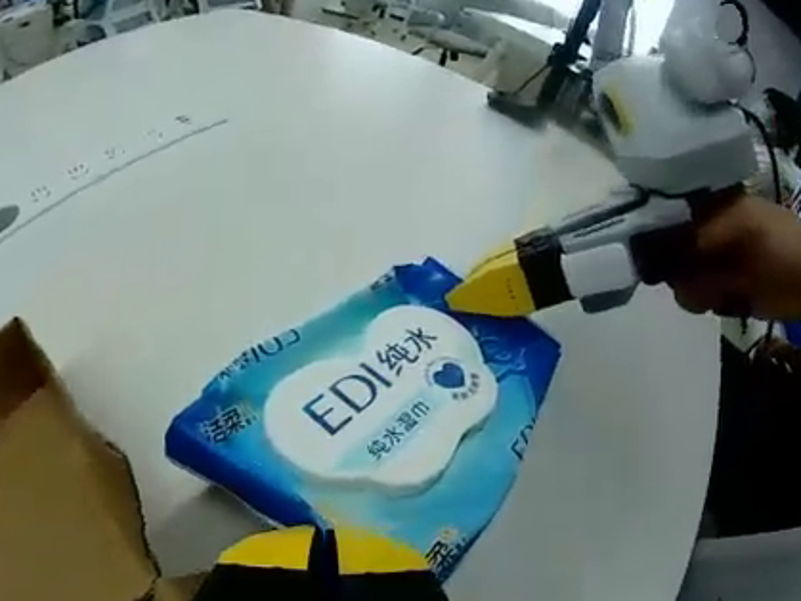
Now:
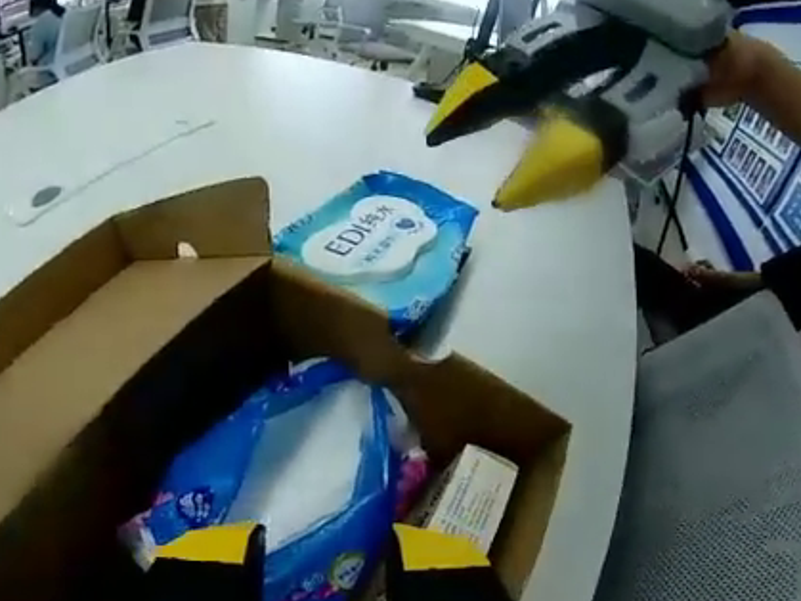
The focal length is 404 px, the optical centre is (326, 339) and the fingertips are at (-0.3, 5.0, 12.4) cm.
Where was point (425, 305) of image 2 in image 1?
[455, 545]
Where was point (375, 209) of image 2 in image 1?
[405, 335]
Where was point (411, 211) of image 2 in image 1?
[462, 347]
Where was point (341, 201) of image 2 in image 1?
[352, 311]
